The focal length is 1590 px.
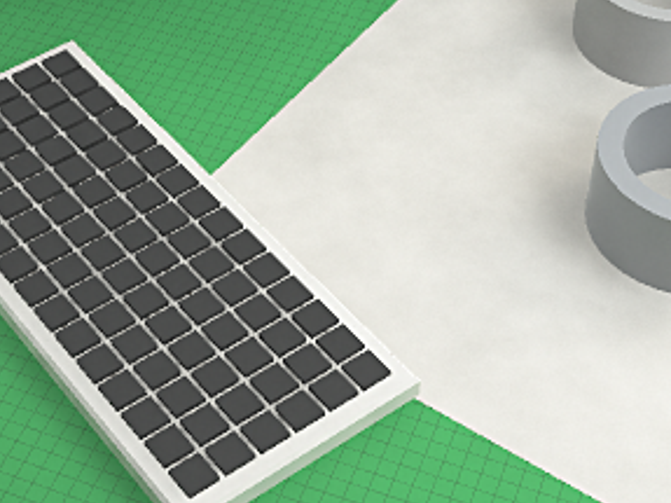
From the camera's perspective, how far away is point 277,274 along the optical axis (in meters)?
0.764

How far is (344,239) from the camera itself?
2.636 feet

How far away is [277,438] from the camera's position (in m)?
0.700

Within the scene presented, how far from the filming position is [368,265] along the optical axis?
2.598 feet

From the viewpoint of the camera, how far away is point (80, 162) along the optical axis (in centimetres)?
81.3

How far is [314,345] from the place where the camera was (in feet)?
2.425
